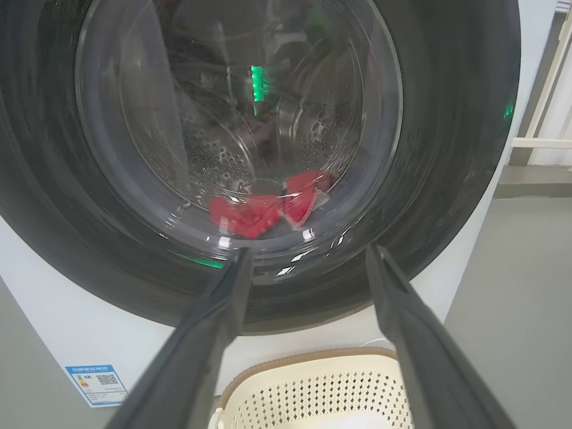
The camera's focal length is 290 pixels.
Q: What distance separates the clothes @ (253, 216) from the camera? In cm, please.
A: 37.9 cm
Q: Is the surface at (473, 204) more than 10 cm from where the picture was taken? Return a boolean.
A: true
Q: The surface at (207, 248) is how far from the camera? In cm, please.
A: 35.0 cm
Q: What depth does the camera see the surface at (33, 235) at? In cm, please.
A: 26.9 cm
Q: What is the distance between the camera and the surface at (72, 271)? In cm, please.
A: 29.7 cm
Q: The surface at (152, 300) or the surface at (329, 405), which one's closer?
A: the surface at (152, 300)
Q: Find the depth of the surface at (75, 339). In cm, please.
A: 38.9 cm
